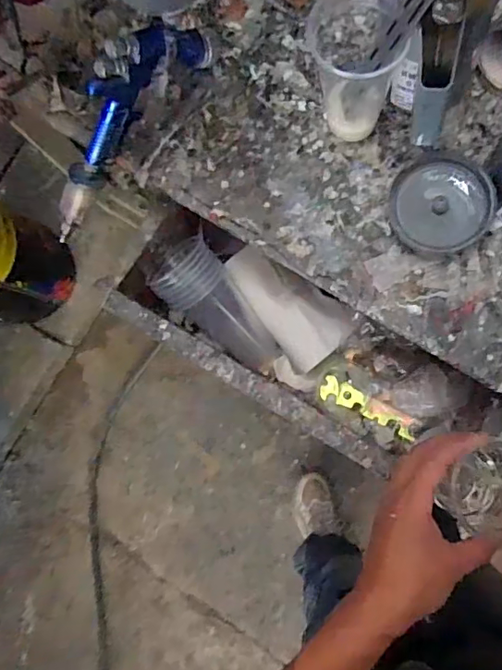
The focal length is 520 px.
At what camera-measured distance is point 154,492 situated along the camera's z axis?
4.504 feet

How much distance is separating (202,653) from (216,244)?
109.3cm

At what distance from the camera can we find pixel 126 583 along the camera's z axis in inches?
53.25

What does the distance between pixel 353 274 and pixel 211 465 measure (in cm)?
93.5

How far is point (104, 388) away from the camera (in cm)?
146.9

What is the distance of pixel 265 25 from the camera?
0.567 m

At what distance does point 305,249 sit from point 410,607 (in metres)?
0.339

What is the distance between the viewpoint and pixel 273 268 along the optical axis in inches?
26.16

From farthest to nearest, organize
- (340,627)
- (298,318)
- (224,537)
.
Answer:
(224,537), (298,318), (340,627)

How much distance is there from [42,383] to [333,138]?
44.34 inches

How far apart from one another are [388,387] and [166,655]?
3.312ft

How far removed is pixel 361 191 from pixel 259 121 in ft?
0.437

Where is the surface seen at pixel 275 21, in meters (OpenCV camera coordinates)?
(0.030, -0.350, 0.568)

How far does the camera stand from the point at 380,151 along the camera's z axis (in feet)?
1.742

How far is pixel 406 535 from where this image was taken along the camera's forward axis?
36.2cm

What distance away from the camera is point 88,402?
56.45 inches

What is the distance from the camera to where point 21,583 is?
1417mm

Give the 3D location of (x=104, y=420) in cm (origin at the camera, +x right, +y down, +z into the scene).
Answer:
(-36.7, 21.9, 141.1)

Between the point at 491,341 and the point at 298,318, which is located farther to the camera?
the point at 298,318

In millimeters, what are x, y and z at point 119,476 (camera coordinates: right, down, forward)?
(-323, 358, 1393)

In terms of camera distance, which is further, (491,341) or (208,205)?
(208,205)

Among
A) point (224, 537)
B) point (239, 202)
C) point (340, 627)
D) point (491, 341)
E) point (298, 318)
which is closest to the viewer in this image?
point (340, 627)

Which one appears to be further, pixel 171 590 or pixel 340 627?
pixel 171 590
